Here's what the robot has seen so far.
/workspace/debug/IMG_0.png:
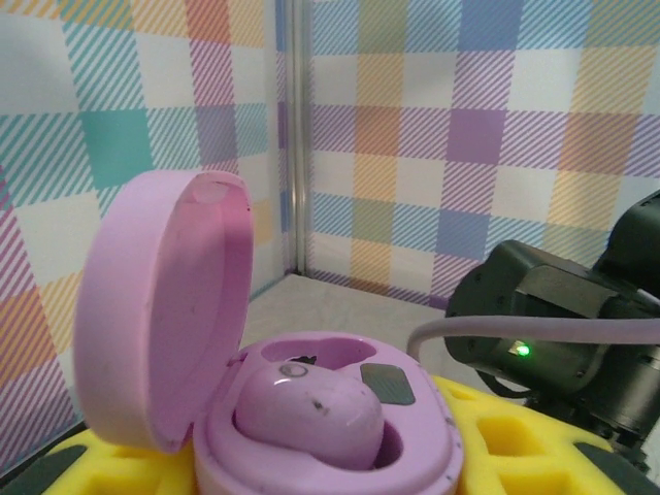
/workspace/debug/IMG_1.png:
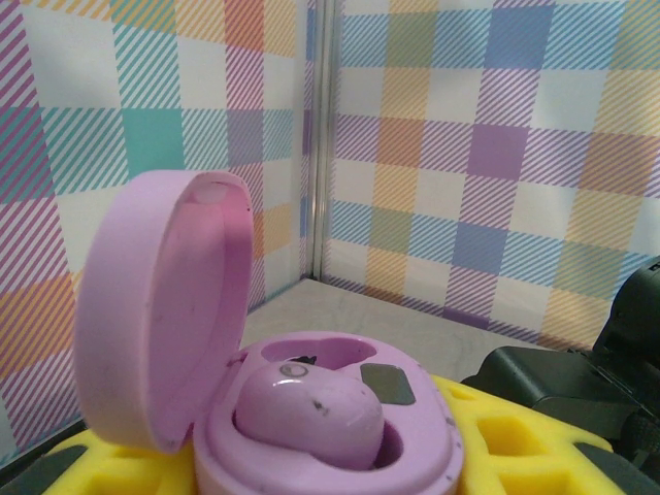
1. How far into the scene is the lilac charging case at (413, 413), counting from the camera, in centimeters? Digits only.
6.4
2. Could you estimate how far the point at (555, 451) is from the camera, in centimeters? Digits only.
6.1
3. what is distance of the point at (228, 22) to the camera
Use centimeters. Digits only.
57.6
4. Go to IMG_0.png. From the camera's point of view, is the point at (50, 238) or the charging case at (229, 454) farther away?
point at (50, 238)
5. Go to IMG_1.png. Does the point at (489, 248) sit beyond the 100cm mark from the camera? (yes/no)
No
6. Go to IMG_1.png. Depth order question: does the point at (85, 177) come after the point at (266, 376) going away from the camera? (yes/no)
Yes
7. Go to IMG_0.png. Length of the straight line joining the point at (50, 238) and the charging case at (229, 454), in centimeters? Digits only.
47.9
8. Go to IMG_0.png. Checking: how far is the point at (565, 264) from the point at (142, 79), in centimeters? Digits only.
51.2
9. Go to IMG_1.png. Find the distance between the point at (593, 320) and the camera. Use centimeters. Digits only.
68.6
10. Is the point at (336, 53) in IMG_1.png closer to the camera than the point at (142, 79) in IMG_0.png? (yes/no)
No
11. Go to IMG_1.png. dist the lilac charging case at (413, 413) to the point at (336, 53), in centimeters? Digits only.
82.5
